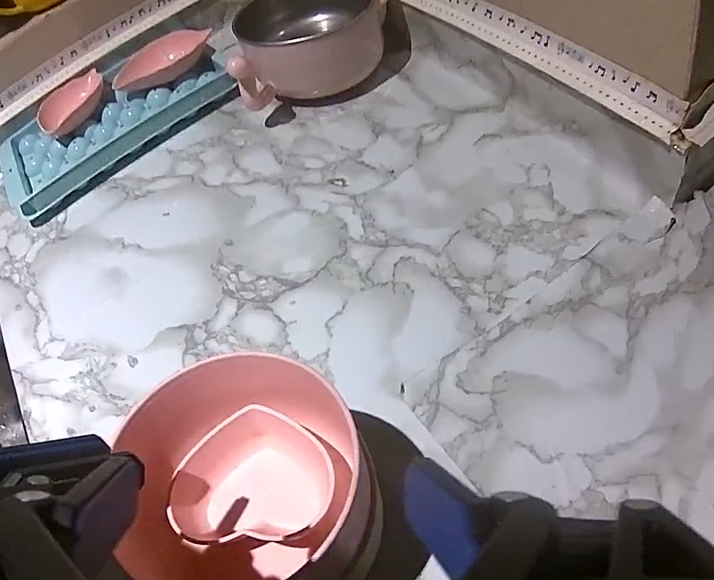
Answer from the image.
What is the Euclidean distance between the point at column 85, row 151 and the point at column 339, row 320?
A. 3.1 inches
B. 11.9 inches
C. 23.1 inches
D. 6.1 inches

B

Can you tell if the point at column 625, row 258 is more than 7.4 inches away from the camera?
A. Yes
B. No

A

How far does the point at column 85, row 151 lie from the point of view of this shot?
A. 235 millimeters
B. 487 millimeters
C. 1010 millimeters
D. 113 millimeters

B

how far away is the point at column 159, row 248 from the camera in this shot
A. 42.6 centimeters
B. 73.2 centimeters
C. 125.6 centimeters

A

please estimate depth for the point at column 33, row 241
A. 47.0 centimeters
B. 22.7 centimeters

A

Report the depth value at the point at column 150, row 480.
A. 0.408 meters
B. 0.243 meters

B

